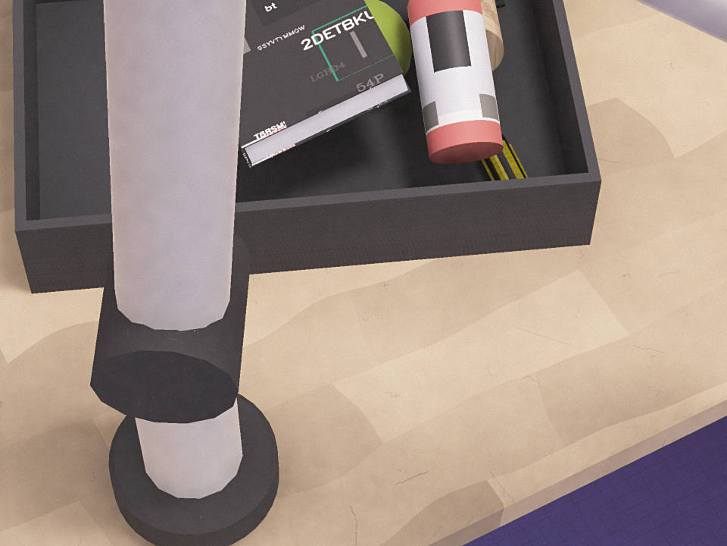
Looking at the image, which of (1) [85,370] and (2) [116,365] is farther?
(1) [85,370]

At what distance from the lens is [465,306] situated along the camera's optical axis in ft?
4.225

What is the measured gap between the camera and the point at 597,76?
1394 millimetres

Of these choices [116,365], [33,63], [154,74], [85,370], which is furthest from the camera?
[33,63]

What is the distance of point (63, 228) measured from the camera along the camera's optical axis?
123.2cm

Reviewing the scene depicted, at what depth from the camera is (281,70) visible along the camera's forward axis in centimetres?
127.9

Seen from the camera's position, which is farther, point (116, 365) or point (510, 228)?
point (510, 228)

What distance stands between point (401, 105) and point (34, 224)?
29.2 cm

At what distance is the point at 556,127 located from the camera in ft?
4.480

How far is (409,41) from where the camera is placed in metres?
1.344

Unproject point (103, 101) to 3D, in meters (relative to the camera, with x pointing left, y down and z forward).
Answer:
(0.186, -0.123, 1.377)

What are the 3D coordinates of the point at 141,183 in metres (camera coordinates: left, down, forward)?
(0.104, -0.042, 0.900)

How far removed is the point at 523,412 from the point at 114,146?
1.436ft

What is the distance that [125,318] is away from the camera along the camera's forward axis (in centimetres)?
101.5

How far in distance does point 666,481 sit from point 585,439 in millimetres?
1045

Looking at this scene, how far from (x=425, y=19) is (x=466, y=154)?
0.307ft

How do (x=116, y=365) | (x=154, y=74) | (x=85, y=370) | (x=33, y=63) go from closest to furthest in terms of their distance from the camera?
(x=154, y=74), (x=116, y=365), (x=85, y=370), (x=33, y=63)

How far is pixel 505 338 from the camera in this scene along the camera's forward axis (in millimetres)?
1274

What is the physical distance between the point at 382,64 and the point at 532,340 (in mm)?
207

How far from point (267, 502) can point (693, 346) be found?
0.304 metres

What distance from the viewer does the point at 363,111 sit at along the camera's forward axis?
1257 millimetres

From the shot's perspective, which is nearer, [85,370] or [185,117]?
[185,117]

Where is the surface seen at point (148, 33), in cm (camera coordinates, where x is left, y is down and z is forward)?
(9.0, -10.0, 80.5)
